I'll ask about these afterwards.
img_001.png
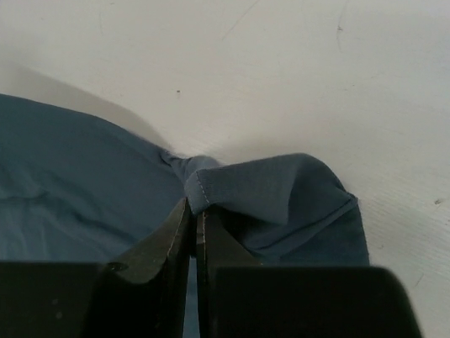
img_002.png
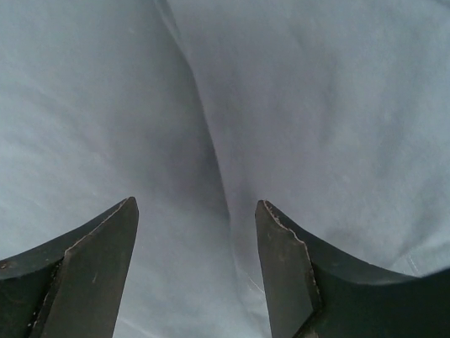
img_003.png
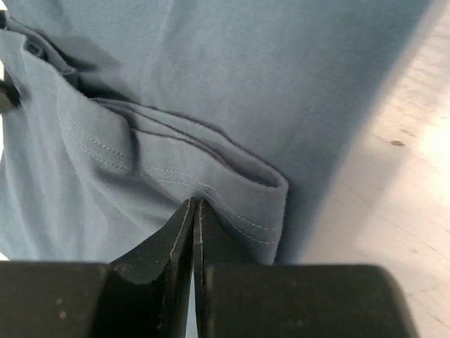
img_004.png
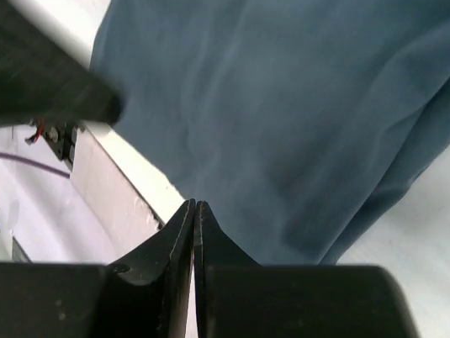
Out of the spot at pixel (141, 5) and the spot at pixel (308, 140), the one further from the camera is the spot at pixel (141, 5).
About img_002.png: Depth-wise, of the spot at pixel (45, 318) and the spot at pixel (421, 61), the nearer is the spot at pixel (45, 318).
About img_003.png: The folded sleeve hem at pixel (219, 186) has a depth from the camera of 0.134 metres.
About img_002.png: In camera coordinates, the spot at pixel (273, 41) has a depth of 0.158 metres.
